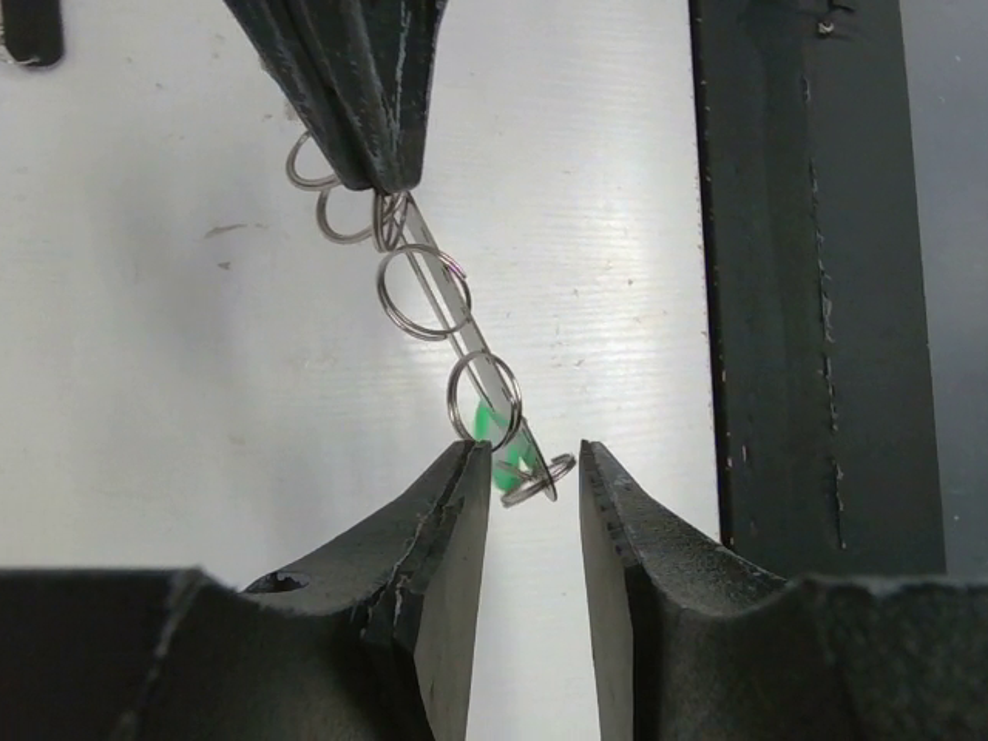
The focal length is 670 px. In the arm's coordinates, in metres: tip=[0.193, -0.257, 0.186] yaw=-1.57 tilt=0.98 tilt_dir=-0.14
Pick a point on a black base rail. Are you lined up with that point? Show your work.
Black base rail: at (809, 280)
Where the gripper would land if lowered straight down: (463, 447)
Gap right in the image ~ 0.186 m
Gap up in the image ~ 0.089 m
Image right, in the arm's axes = (cos(yaw), sin(yaw)) = (cos(-1.57), sin(-1.57)) = (0.001, -1.000)
Image up, in the arm's axes = (-sin(yaw), cos(yaw)) = (1.000, 0.001)
Move = gap right * image right + gap up * image up = 0.186 * (0.001, -1.000) + 0.089 * (1.000, 0.001) = (0.089, -0.186) m
Target = tip + move = (0.193, -0.257) + (0.089, -0.186) = (0.282, -0.443) m
Length of the move = sqrt(0.089**2 + (-0.186)**2) = 0.206 m
Lined up (within 0.02 m)? 0.206 >= 0.02, so no
